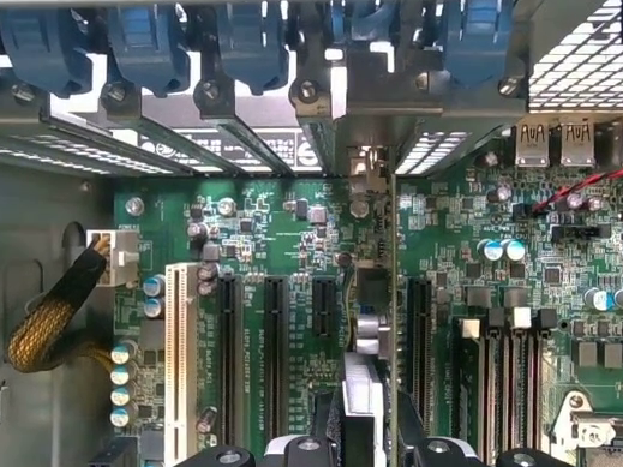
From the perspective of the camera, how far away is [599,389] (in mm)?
198

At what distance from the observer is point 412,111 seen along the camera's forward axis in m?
0.097

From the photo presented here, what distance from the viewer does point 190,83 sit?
0.096 metres

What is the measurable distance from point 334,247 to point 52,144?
11.7 centimetres

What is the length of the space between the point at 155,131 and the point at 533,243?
0.161m

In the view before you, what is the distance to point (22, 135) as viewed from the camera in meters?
0.114

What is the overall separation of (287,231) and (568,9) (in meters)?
0.141

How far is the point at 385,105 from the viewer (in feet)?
0.317

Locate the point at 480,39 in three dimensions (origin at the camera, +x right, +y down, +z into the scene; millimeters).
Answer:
(30, -34, 81)

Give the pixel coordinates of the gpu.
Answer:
(363,396)

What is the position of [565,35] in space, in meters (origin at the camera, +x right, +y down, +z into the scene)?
(0.057, -0.044, 0.102)

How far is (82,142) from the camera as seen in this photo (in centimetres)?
13.0

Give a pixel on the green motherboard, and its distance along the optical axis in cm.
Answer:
[268, 225], 21.0 cm

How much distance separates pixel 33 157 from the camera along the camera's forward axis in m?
0.150

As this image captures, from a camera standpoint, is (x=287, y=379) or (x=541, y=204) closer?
(x=541, y=204)

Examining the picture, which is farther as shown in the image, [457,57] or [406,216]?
[406,216]

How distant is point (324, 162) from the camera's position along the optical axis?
17.2cm

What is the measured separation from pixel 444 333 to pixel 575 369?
58 millimetres

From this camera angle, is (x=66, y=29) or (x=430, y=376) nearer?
(x=66, y=29)
